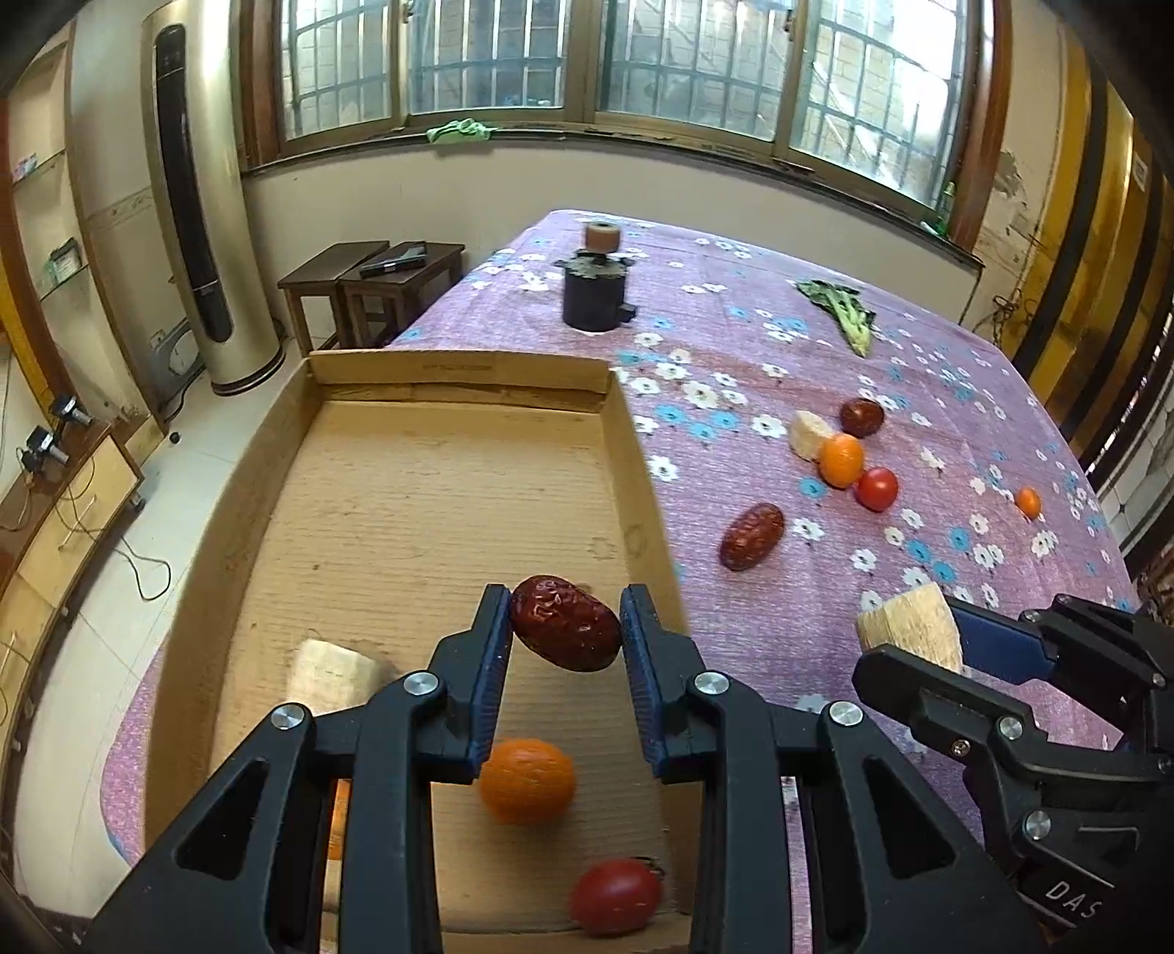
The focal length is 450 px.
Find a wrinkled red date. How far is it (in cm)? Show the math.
Location: (560, 621)
Edges: (513, 594), (615, 656)
Size in the image = √((615 − 513)² + (656 − 594)²) = 119 px
Real size ≈ 3.1 cm
Distance from the camera = focal length × real size / size in the image = 450 × 3.1 / 119 = 11.7 cm
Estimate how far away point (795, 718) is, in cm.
7.0
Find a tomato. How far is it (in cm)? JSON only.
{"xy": [878, 485], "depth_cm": 24.8}
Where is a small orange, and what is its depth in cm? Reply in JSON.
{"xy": [527, 776], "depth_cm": 12.7}
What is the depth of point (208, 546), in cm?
15.7
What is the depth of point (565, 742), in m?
0.160
